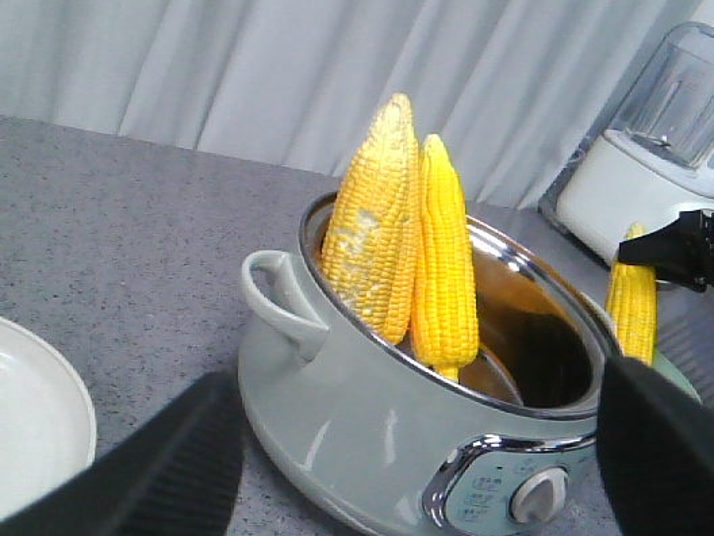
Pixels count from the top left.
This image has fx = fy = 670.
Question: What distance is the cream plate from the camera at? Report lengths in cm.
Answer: 37.2 cm

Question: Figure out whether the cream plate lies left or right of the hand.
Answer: left

